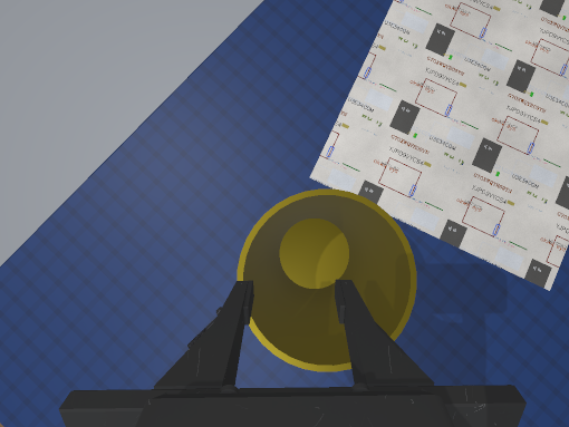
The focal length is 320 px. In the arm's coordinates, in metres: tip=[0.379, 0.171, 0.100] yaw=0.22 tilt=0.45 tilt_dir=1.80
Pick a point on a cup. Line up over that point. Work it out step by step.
Cup: at (312, 269)
Going straight down, the gripper lands at: (294, 256)
Error right in the image ≈ 0.014 m
Error up in the image ≈ -0.010 m
Image right, in the arm's axes = (cos(yaw), sin(yaw)) = (cos(0.22), sin(0.22)) = (0.976, 0.218)
Image up, in the arm's axes = (-sin(yaw), cos(yaw)) = (-0.218, 0.976)
Move = error right * image right + error up * image up = 0.014 * (0.976, 0.218) + (-0.010) * (-0.218, 0.976) = (0.016, -0.007) m
New position = tip + move = (0.379, 0.171) + (0.016, -0.007) = (0.395, 0.164) m
Length of the move = sqrt(0.016^2 + (-0.007)^2) = 0.017 m
Lined up before the move (within 0.02 m)? 0.017 < 0.02, so yes
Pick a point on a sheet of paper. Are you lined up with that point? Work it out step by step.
Sheet of paper: at (497, 87)
Going straight down, the gripper lands at: (294, 256)
Error right in the image ≈ 0.168 m
Error up in the image ≈ 0.137 m
Image right, in the arm's axes = (cos(yaw), sin(yaw)) = (cos(0.22), sin(0.22)) = (0.976, 0.218)
Image up, in the arm's axes = (-sin(yaw), cos(yaw)) = (-0.218, 0.976)
Move = error right * image right + error up * image up = 0.168 * (0.976, 0.218) + 0.137 * (-0.218, 0.976) = (0.134, 0.170) m
New position = tip + move = (0.379, 0.171) + (0.134, 0.170) = (0.513, 0.341) m
Length of the move = sqrt(0.134^2 + 0.170^2) = 0.216 m
Lined up (within 0.02 m)? 0.216 >= 0.02, so no
